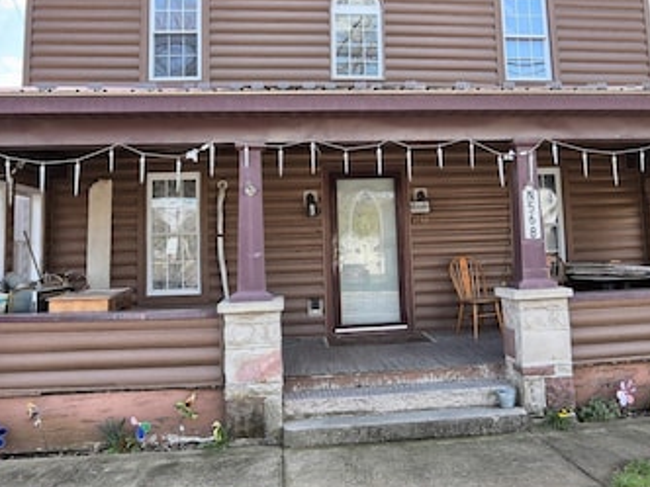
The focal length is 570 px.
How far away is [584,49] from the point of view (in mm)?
7686

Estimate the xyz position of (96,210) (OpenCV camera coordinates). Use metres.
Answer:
(-2.90, -0.46, 7.45)

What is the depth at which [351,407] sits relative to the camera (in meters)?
5.58

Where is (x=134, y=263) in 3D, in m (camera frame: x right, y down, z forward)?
(-2.43, 0.21, 7.52)

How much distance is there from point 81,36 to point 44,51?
1.67ft

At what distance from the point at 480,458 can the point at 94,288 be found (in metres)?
5.04

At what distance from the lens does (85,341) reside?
17.7 feet

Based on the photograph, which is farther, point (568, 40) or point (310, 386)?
point (568, 40)

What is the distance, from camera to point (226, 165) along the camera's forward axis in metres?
7.55

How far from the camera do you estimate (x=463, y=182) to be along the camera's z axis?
781cm

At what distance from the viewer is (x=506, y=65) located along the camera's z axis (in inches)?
300

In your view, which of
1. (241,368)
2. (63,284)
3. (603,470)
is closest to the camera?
(603,470)

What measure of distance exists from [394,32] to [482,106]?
2650mm

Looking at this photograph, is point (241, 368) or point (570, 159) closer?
point (241, 368)

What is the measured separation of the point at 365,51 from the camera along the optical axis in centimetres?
751

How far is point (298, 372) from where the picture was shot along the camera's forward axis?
593 centimetres

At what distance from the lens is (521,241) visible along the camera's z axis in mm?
5631

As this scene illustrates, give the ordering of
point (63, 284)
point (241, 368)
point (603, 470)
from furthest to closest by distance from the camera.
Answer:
point (63, 284) > point (241, 368) > point (603, 470)

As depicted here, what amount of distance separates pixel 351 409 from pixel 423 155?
3668mm

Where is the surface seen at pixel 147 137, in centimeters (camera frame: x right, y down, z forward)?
(-168, -103, 545)

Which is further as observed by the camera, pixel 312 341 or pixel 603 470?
pixel 312 341

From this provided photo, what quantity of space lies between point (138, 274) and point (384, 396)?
3.65 meters

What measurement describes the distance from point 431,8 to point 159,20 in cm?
370
